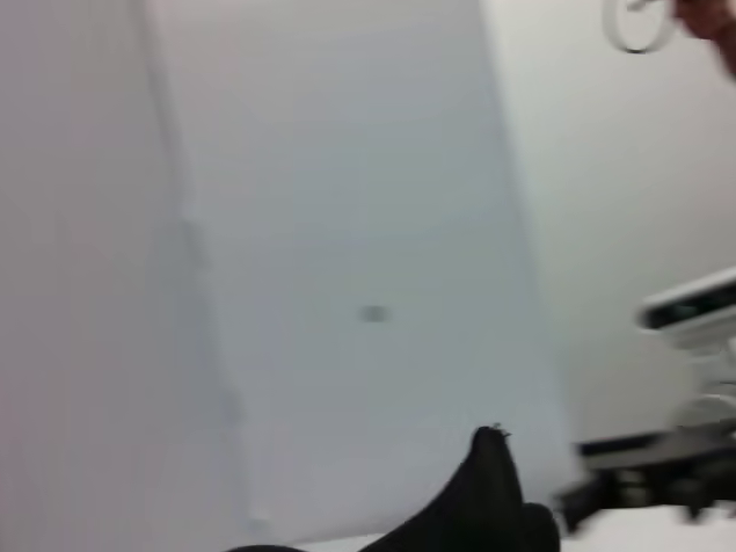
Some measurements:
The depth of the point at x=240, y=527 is eighty-seven centimetres.
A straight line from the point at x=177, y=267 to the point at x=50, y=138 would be twenty-three centimetres long.
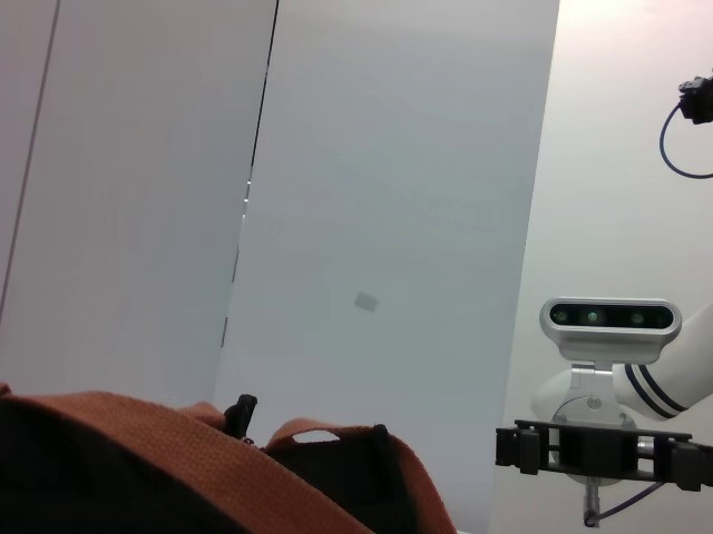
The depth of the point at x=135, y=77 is seventy-three centimetres.
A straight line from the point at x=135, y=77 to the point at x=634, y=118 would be seventy-five centimetres long.
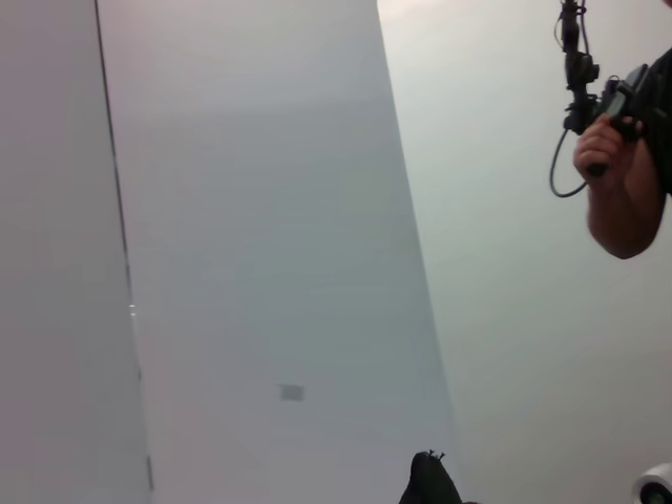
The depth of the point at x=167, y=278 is eighty-nine centimetres.
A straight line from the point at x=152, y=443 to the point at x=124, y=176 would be thirty-seven centimetres long.
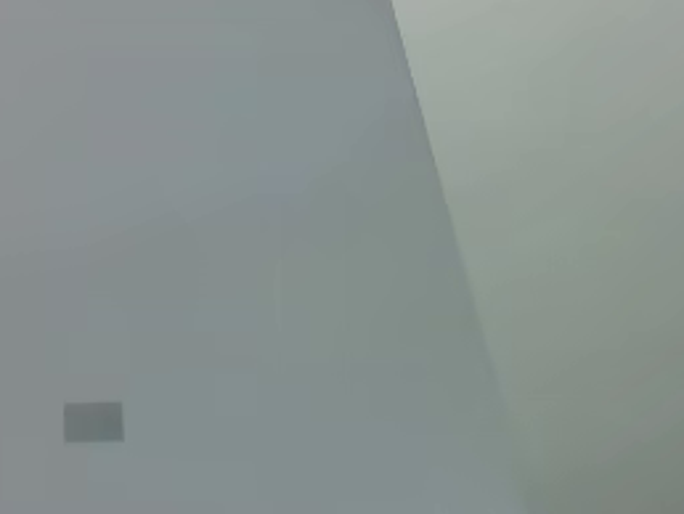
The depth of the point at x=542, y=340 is one hundred ninety-one centimetres.
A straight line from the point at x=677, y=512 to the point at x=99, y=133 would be one hundred twenty-seven centimetres long.
